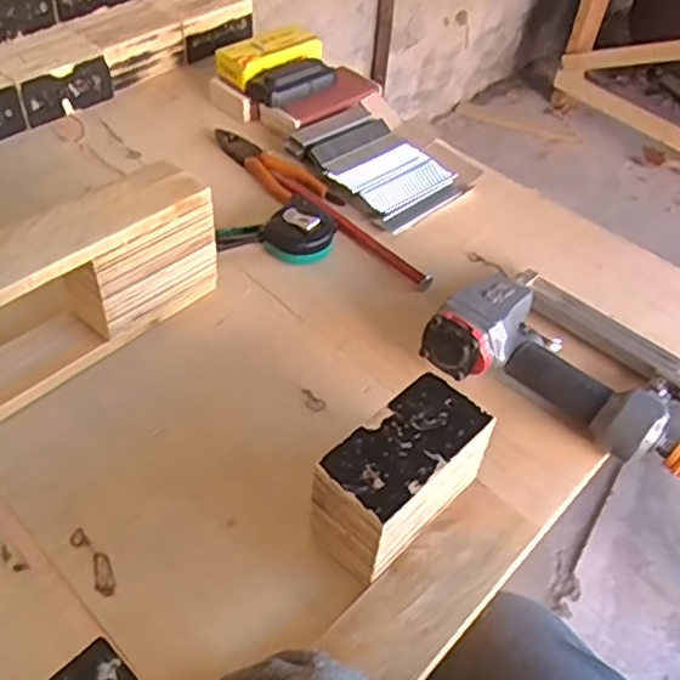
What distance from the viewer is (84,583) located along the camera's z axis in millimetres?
480

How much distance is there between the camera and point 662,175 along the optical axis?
5.723 feet

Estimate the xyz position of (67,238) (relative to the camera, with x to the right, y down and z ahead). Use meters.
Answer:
(-0.207, -0.077, 0.545)

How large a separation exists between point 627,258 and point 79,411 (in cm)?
55.6

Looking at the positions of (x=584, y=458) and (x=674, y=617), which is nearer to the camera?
(x=584, y=458)

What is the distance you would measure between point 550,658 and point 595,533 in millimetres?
710

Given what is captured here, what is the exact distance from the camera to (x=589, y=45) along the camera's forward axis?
1808 millimetres

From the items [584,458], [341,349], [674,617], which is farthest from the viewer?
[674,617]

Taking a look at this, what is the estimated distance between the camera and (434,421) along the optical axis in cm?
48.3

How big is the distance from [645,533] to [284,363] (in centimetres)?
86.1

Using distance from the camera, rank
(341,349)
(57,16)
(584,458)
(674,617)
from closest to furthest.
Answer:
(584,458)
(341,349)
(57,16)
(674,617)

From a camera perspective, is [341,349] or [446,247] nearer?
[341,349]

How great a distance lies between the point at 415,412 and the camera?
19.20 inches

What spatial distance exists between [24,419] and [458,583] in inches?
13.89

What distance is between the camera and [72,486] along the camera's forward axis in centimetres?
53.0

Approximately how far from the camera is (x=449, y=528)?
509mm

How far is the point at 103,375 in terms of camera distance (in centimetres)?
59.6

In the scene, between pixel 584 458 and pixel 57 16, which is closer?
pixel 584 458

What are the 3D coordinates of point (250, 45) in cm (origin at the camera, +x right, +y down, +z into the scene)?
(-10.7, -35.3, 86.2)

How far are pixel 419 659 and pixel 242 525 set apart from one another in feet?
0.510

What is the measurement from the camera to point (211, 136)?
84.8 centimetres

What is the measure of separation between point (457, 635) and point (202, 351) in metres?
0.317

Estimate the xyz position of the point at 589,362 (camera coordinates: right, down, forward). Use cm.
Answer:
(22.6, 2.0, 65.2)
